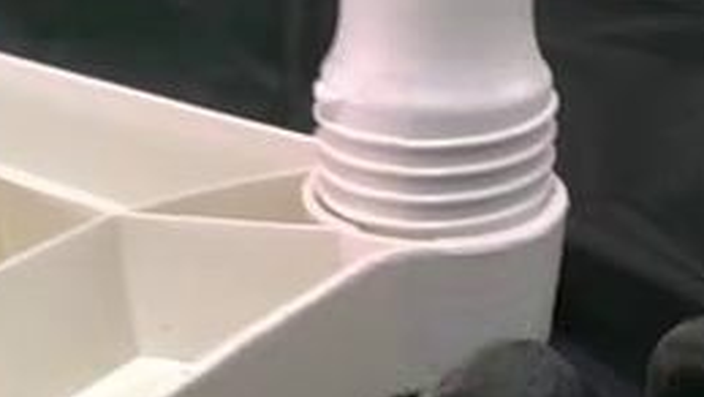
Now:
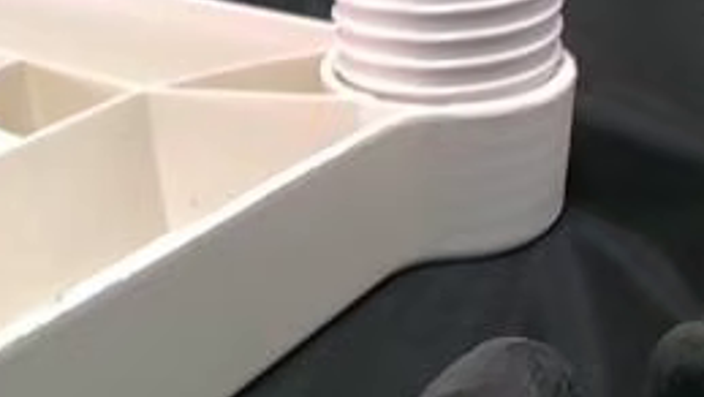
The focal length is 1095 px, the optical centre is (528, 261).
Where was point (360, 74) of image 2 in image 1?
[343, 204]
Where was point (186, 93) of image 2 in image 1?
[160, 219]
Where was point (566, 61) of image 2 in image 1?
[558, 191]
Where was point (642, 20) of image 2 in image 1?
[632, 120]
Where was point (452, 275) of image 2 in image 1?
out of view
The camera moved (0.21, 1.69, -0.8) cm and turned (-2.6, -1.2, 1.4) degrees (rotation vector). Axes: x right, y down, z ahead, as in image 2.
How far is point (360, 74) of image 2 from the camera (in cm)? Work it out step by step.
Match in image 1: (343, 204)
Lens distortion: small
Without the rotation = (343, 204) rotated by (2.6, 1.2, -1.4) degrees = (364, 159)
Parallax in y = 159 - 74 = 85 px
Pixels from centre = 159 - 261 = -102 px
Depth = (focal length * move down - pixels from centre * move ahead) / parallax = (1095 * 1.69 - (-102) * (-0.8)) / 85 = (1850.55 - 81.6) / 85 = 1768.95 / 85 = 20.8 cm
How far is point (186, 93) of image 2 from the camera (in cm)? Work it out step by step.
Match in image 1: (160, 219)
Lens distortion: small
Without the rotation = (160, 219) rotated by (2.6, 1.2, -1.4) degrees = (183, 178)
Parallax in y = 178 - 93 = 85 px
Pixels from centre = 178 - 261 = -83 px
Depth = (focal length * move down - pixels from centre * move ahead) / parallax = (1095 * 1.69 - (-83) * (-0.8)) / 85 = (1850.55 - 66.4) / 85 = 1784.15 / 85 = 21.0 cm
